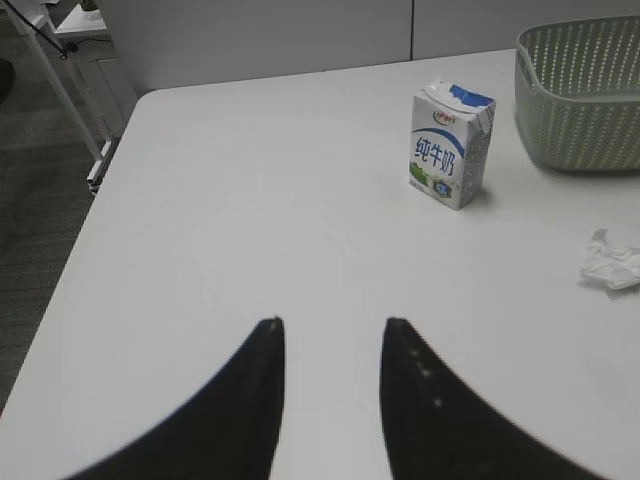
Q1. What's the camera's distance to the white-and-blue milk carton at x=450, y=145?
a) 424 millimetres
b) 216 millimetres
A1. a

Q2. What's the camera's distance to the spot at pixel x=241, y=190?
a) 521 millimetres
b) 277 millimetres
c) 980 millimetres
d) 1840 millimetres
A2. a

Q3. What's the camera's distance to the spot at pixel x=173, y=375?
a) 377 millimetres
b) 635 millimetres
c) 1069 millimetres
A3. a

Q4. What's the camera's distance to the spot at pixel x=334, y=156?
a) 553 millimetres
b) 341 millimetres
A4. a

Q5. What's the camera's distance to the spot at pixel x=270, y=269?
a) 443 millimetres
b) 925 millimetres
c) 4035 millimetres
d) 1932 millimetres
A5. a

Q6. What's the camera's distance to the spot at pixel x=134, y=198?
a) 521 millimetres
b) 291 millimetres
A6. a

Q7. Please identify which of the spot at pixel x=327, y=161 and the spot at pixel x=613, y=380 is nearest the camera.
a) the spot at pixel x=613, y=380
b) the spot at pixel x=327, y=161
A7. a

